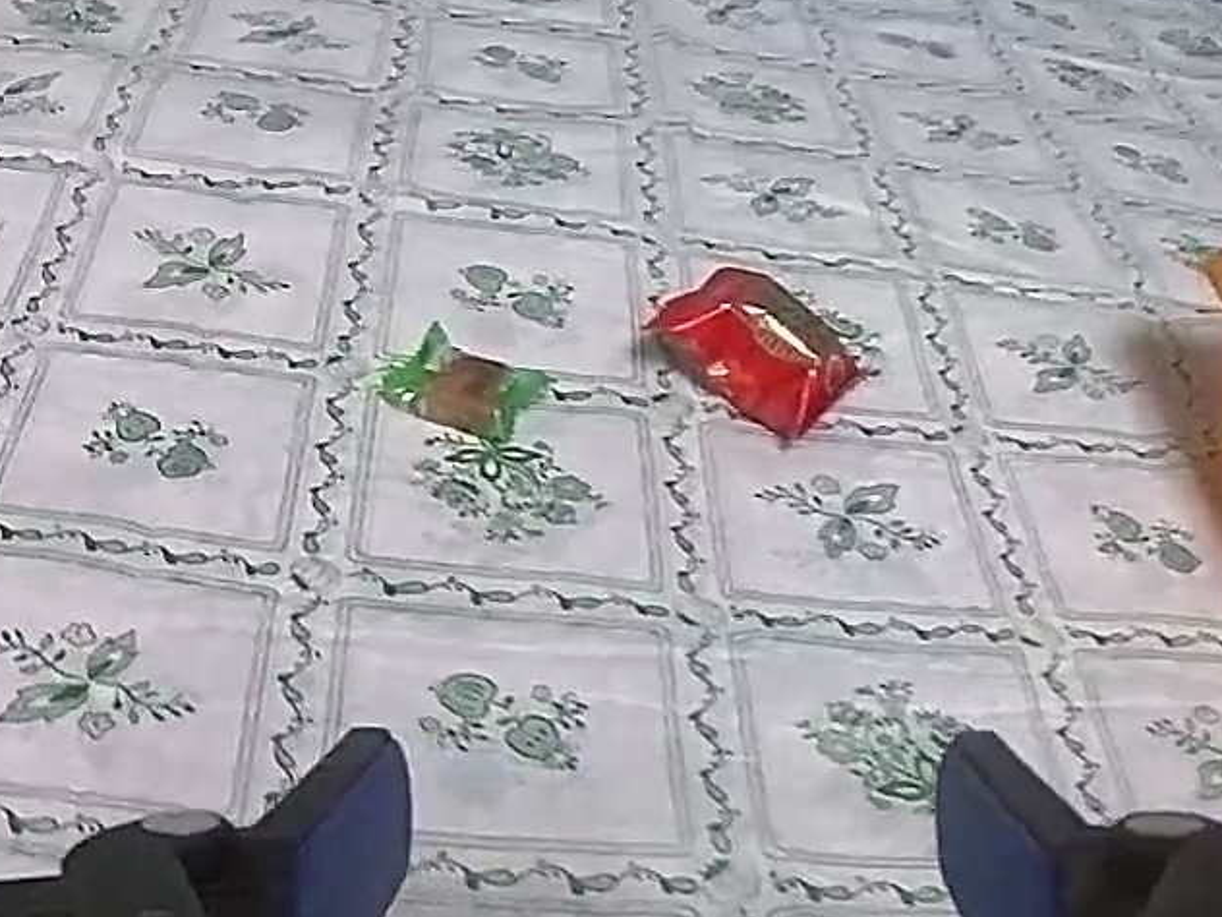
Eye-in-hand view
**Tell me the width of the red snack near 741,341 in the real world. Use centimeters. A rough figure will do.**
4

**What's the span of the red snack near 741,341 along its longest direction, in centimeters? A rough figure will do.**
6

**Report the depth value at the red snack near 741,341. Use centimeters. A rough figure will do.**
45

